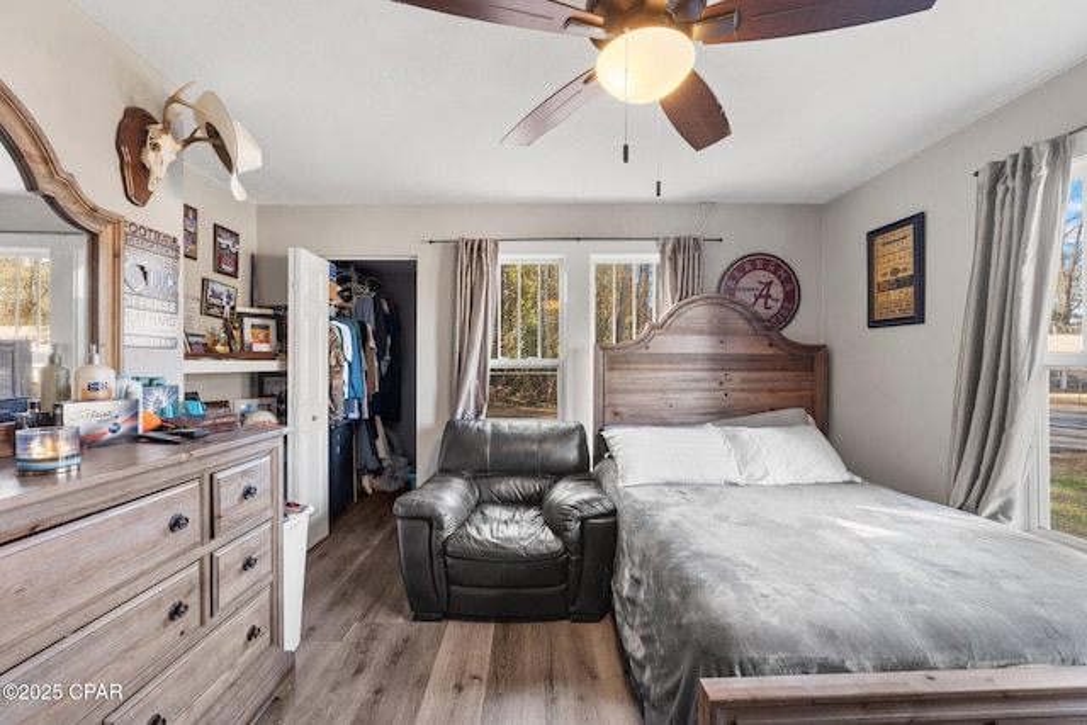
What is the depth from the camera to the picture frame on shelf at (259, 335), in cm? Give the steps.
Edge pixels: (259, 315), (259, 353)
Real span across the view ≈ 26.4 cm
Span in the image = 353 - 315 = 38 px
Focal length ≈ 460 px
Depth = focal length * real span / span in the image = 460 * 26.4 / 38 = 319.6 cm
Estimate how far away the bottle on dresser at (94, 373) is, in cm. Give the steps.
Edge pixels: (94, 346), (94, 401)
Real span across the view ≈ 15.6 cm
Span in the image = 401 - 346 = 55 px
Depth = focal length * real span / span in the image = 460 * 15.6 / 55 = 130.5 cm
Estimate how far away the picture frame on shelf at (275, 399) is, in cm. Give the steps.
Edge pixels: (280, 371), (280, 423)
Real span across the view ≈ 38.4 cm
Span in the image = 423 - 371 = 52 px
Depth = focal length * real span / span in the image = 460 * 38.4 / 52 = 339.7 cm
